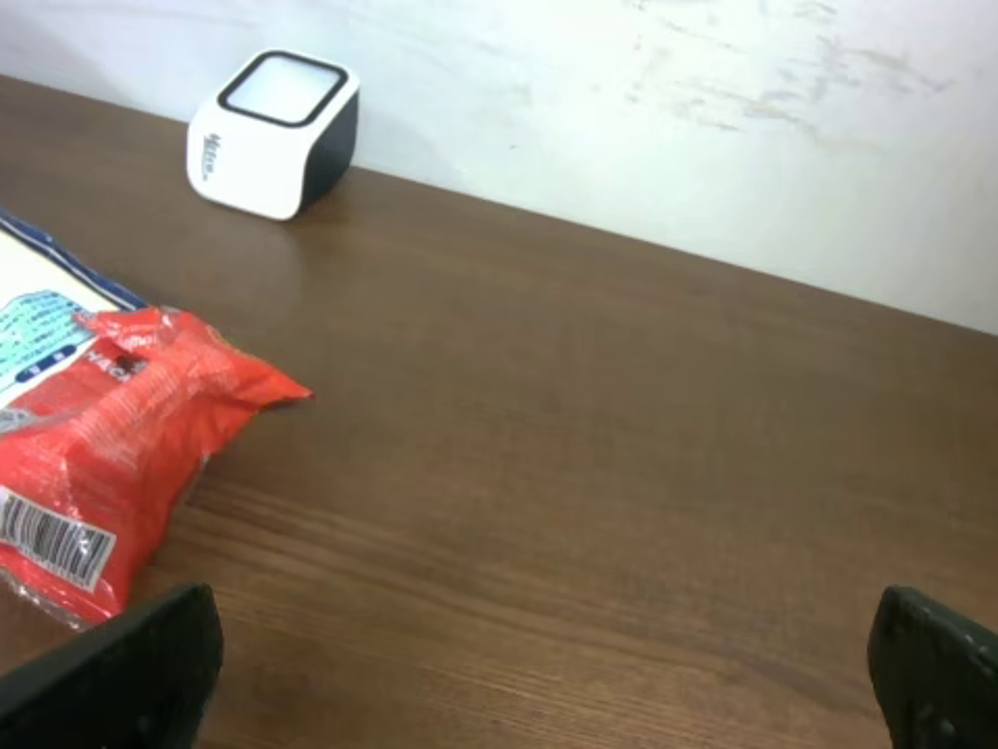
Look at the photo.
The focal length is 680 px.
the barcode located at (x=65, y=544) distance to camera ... 22.7 cm
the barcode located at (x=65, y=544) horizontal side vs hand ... left
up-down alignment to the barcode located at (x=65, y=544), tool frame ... down 7.6 cm
